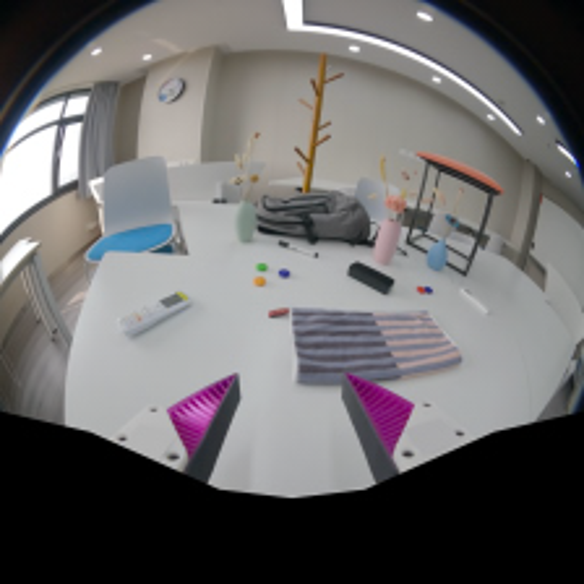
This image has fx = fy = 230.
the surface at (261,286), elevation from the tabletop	0 mm.
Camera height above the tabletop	301 mm.
